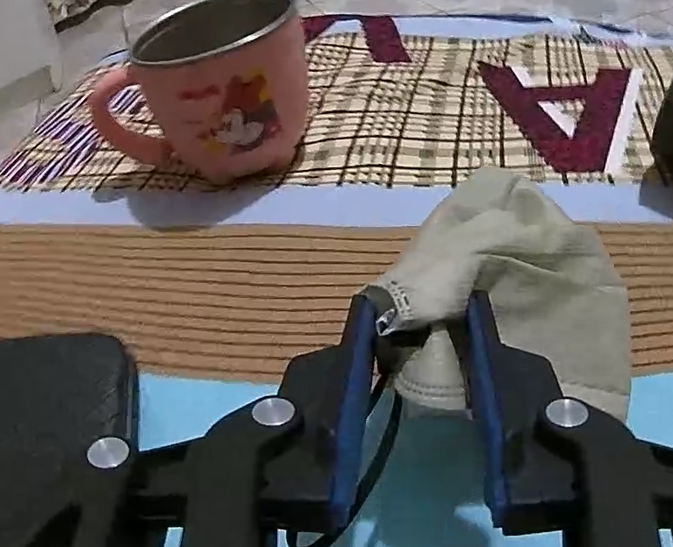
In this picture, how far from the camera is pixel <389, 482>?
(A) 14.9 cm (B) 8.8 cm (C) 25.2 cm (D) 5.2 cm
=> A
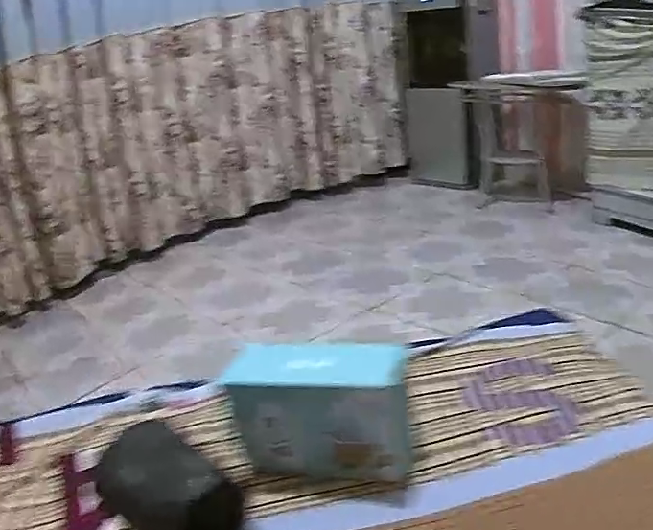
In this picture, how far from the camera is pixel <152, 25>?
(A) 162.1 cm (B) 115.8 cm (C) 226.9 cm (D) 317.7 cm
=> C
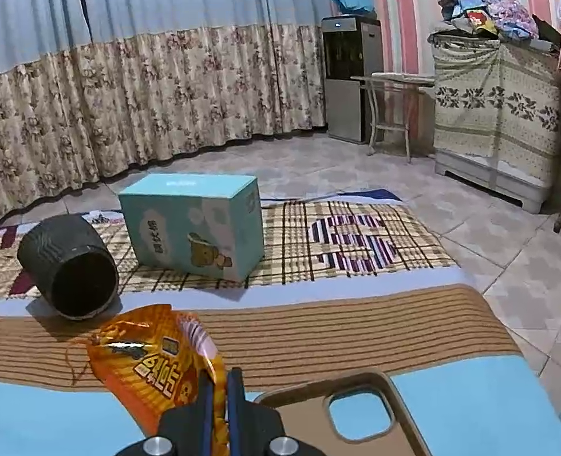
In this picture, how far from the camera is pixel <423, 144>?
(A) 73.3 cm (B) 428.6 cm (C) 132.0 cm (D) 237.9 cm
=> D
